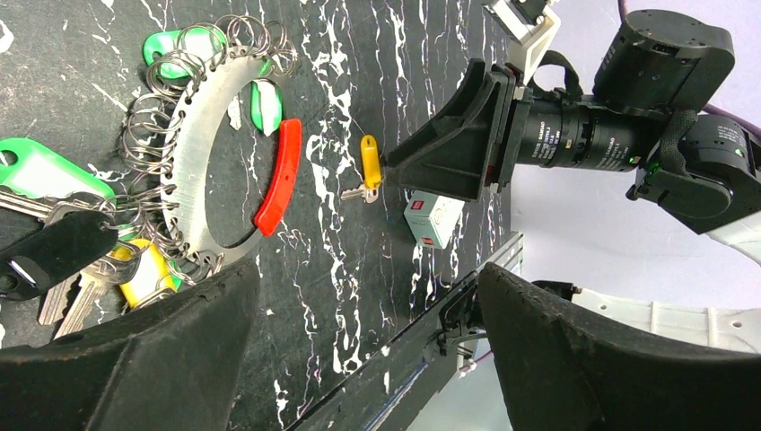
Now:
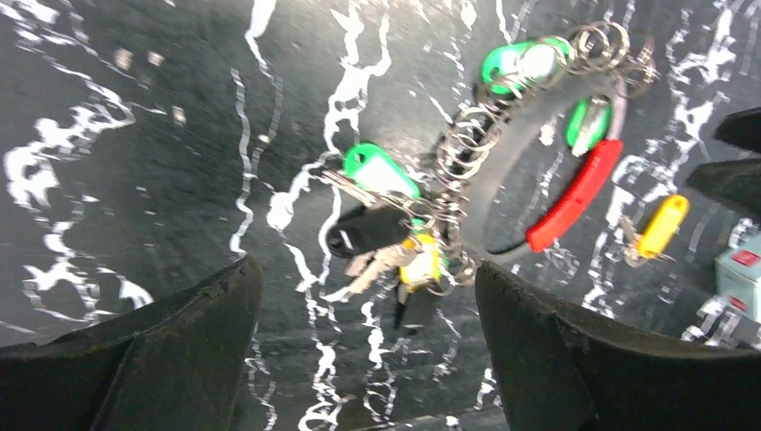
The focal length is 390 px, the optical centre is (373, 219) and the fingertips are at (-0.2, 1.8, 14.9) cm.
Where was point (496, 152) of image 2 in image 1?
[190, 137]
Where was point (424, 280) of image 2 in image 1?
[157, 295]
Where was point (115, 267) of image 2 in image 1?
out of view
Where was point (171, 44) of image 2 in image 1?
out of view
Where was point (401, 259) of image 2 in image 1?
[119, 275]
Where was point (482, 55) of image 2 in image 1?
[138, 40]
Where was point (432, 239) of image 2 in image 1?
[149, 242]
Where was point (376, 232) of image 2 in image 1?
[69, 248]
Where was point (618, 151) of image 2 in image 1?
[300, 130]
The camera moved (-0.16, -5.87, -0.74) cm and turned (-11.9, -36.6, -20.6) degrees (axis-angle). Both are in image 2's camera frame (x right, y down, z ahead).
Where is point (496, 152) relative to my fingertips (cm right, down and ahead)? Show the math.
Match in image 1: (190, 137)
Lens distortion: small
Without the rotation = (190, 137) rotated by (11.9, 36.6, 20.6) degrees = (501, 38)
Shift in y = 38 − 152 = -114 px
Pixels from centre = 38 − 219 = -181 px
Depth = (focal length × move down − pixels from centre × move ahead) ÷ shift = (390 × (-5.87) − (-181) × (-0.74)) ÷ (-114) = (-2289.3 − 133.94) ÷ (-114) = -2423.24 ÷ (-114) = 21.3 cm
Right of the camera = (x − centre x) × depth ÷ focal length = (496 − 373) × 21.3 ÷ 390 = 6.7 cm
Down from the camera = (y − centre y) × depth ÷ focal length = (152 − 219) × 21.3 ÷ 390 = -3.7 cm
Offset = (right, down, depth) − fingertips = (6.7, -3.7, 21.3) − (-0.2, 1.8, 14.9) = (6.9, -5.5, 6.4) cm
Is that point where the fingertips would close? no
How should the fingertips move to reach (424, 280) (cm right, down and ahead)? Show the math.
Match in image 1: (157, 295)
Lens distortion: small
Without the rotation = (157, 295) rotated by (11.9, 36.6, 20.6) degrees = (424, 180)
Shift in y = 180 − 280 = -100 px
Pixels from centre = 180 − 219 = -39 px
Depth = (focal length × move down − pixels from centre × move ahead) ÷ shift = (390 × (-5.87) − (-39) × (-0.74)) ÷ (-100) = (-2289.3 − 28.86) ÷ (-100) = -2318.16 ÷ (-100) = 23.2 cm
Right of the camera = (x − centre x) × depth ÷ focal length = (424 − 373) × 23.2 ÷ 390 = 3.0 cm
Down from the camera = (y − centre y) × depth ÷ focal length = (280 − 219) × 23.2 ÷ 390 = 3.6 cm
Offset = (right, down, depth) − fingertips = (3.0, 3.6, 23.2) − (-0.2, 1.8, 14.9) = (3.2, 1.8, 8.3) cm
Is that point where the fingertips would close? no
